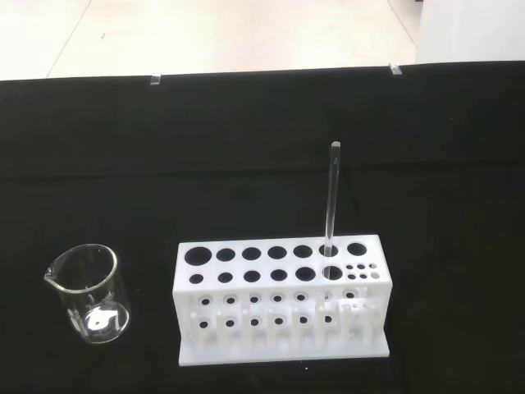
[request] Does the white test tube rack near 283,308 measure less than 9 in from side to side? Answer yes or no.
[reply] yes
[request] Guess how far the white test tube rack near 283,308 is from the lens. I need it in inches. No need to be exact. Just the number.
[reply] 22
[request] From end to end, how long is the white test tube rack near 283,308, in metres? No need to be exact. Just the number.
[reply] 0.23
